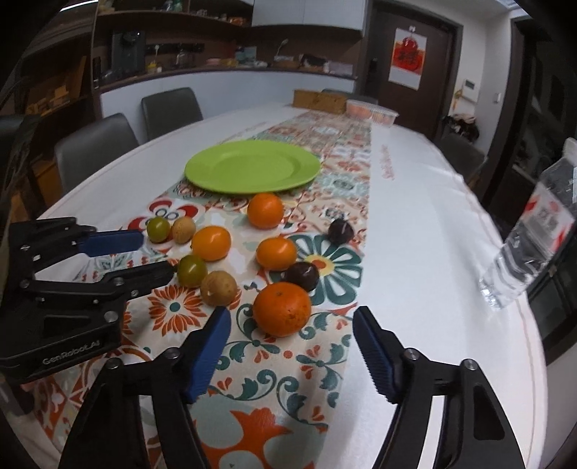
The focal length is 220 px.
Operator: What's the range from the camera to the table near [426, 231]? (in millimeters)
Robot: 274 millimetres.
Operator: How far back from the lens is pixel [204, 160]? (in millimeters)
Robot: 344 millimetres.
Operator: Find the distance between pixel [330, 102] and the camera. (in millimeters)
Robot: 888 millimetres.
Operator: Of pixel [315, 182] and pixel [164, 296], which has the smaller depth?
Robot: Pixel [164, 296].
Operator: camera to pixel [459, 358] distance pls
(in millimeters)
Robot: 142 millimetres.
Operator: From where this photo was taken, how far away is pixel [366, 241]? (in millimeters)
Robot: 244 millimetres.
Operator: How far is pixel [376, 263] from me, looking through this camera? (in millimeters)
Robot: 220 millimetres.
